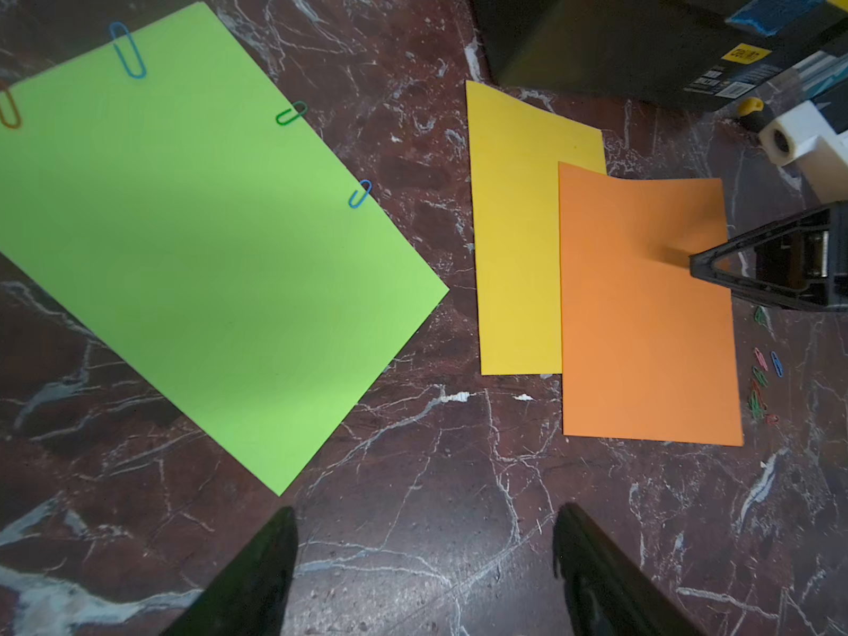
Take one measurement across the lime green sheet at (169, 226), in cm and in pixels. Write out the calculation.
True size ≈ 15.3 cm
Endpoints: (84, 324), (284, 96)
Size in pixels = √((284 - 84)² + (324 - 96)²) = 303 px
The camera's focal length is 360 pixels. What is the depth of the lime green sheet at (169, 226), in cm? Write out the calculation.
Distance = focal length · true size / size in pixels = 360 · 15.3 / 303 = 18.2 cm
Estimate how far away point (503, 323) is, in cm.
25.2
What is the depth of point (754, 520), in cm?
33.6
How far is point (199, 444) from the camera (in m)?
0.170
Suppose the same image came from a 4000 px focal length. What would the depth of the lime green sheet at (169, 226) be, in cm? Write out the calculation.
Distance = focal length · true size / size in pixels = 4000 · 15.3 / 303 = 202.0 cm
